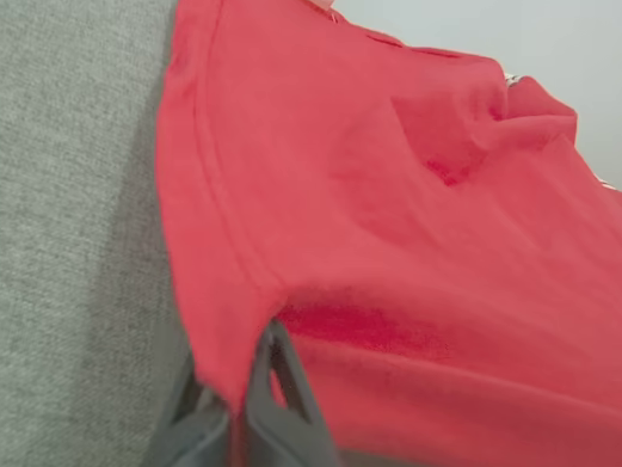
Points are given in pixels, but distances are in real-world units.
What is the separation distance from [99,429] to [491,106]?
290 millimetres

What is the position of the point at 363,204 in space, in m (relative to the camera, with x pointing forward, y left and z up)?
(0.207, -0.018, 0.009)

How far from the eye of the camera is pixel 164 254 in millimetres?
151

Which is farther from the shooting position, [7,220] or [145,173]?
[145,173]

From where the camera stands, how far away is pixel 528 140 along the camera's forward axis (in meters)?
0.336

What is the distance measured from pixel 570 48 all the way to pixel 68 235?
624 mm

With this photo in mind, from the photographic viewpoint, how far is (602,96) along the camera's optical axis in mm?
686

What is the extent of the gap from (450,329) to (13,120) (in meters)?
0.134

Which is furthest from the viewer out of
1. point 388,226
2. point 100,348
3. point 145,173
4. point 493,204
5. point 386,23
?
point 386,23

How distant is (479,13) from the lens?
60.4cm

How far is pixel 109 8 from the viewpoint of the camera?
211 mm

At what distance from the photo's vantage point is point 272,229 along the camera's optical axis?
16.5cm

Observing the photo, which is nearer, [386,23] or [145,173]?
[145,173]

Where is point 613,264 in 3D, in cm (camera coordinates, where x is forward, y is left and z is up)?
(28.7, -13.9, -1.5)

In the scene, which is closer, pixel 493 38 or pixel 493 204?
pixel 493 204

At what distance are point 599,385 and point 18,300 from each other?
0.589 feet

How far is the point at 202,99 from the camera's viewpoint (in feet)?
0.616

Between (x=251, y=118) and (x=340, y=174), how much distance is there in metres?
0.037

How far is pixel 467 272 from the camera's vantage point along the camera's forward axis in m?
0.211

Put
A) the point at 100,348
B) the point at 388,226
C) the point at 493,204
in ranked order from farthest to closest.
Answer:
the point at 493,204 → the point at 388,226 → the point at 100,348

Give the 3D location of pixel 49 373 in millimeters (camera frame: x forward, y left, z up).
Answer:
(113, 55, -29)

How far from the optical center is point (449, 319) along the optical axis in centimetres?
17.3
